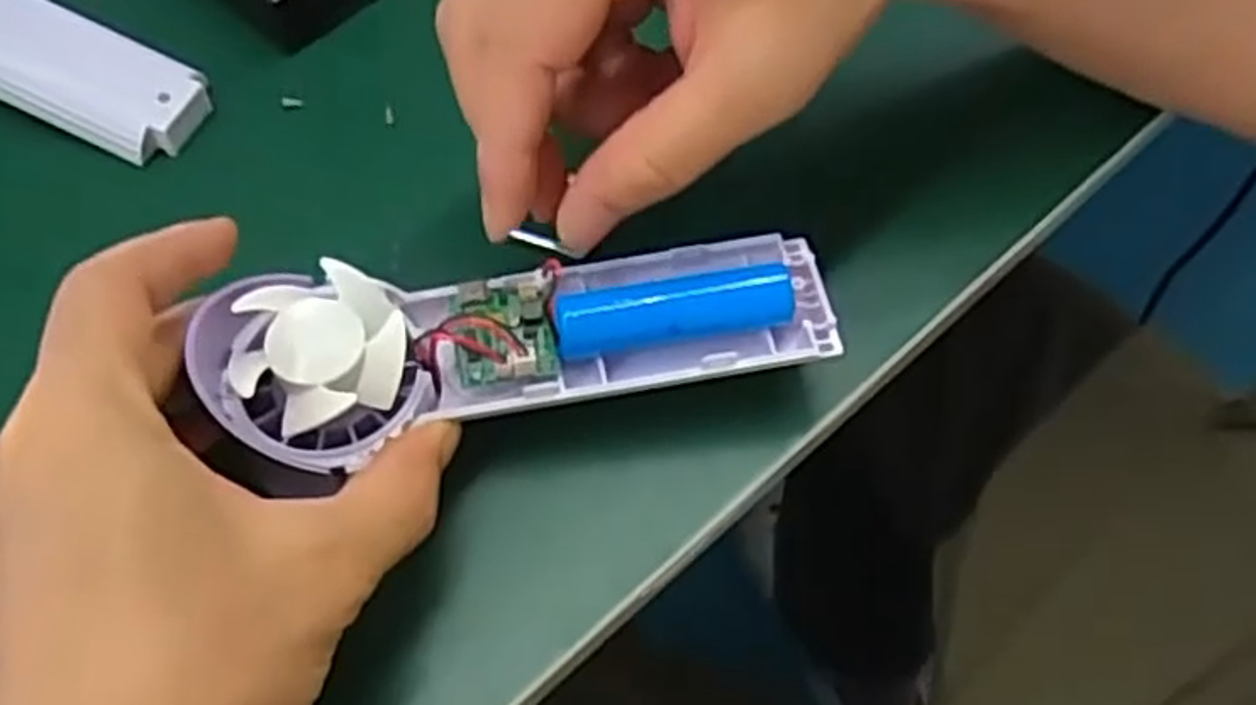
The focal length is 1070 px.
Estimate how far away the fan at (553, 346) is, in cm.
29.7
